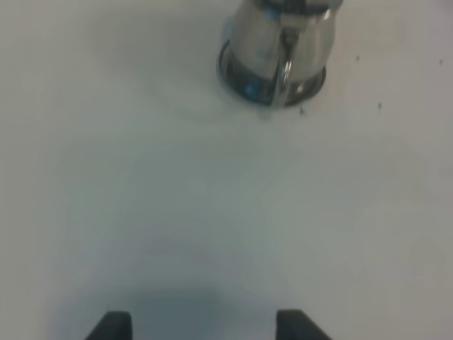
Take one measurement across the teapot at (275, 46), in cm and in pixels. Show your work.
Physical size ≈ 8.2 cm
Opposite edges: (228, 35), (328, 59)
Apparent size = √((328 − 228)² + (59 − 35)²) = 103 px
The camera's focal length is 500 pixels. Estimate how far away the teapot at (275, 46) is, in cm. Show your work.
Distance from the camera = focal length × physical size / apparent size = 500 × 8.2 / 103 = 39.8 cm
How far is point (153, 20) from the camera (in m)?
0.459
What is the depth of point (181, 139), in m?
0.404
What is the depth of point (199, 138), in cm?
40.5
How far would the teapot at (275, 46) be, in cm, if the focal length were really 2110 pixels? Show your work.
Distance from the camera = focal length × physical size / apparent size = 2110 × 8.2 / 103 = 168.0 cm
